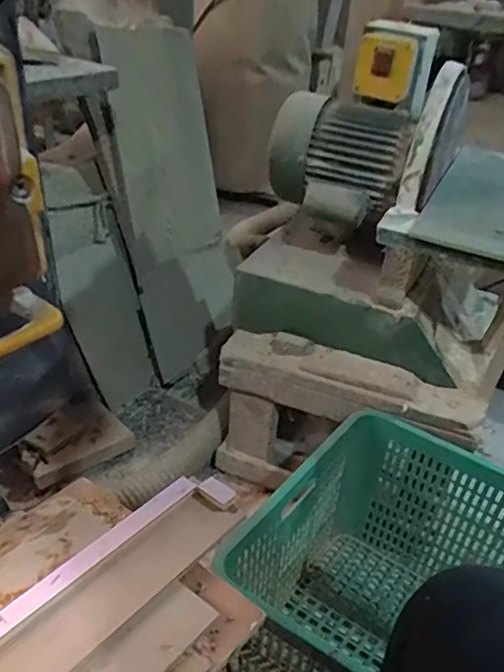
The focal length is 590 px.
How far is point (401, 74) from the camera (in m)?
0.954
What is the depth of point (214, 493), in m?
0.505
